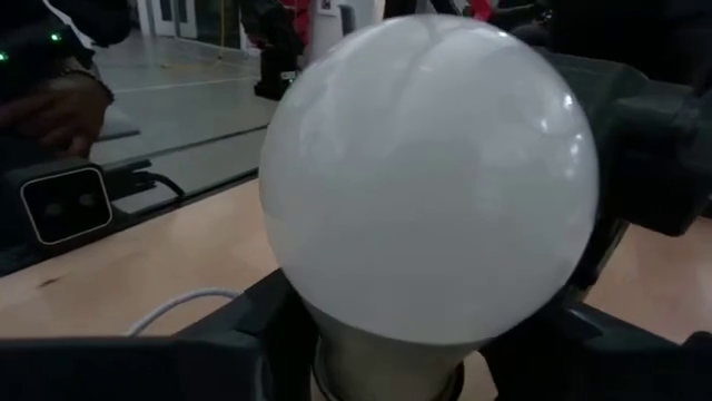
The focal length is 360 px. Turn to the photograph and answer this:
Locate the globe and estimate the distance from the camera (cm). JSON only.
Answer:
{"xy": [428, 179], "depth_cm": 5.0}

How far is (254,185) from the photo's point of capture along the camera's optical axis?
34.4 centimetres

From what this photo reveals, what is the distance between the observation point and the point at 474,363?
191 mm

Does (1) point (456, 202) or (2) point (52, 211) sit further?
(2) point (52, 211)

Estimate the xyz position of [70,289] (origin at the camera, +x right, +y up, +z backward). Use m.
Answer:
(-0.164, -0.048, -0.205)

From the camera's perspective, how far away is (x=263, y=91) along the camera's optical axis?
0.638 meters

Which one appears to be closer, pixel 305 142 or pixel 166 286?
pixel 305 142

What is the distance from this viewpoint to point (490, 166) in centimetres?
5.0

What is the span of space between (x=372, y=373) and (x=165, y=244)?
222 millimetres

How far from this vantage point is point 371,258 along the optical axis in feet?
0.173

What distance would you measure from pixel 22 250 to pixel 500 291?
0.281 meters

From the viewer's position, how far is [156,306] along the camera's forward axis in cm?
20.0

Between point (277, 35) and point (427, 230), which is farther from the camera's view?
point (277, 35)

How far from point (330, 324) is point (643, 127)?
0.280 ft

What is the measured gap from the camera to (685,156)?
0.082 metres

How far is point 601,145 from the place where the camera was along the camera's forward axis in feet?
0.288

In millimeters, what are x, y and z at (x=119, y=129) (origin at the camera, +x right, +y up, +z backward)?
(-462, 143, -698)

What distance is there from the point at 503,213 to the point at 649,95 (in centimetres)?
7.3
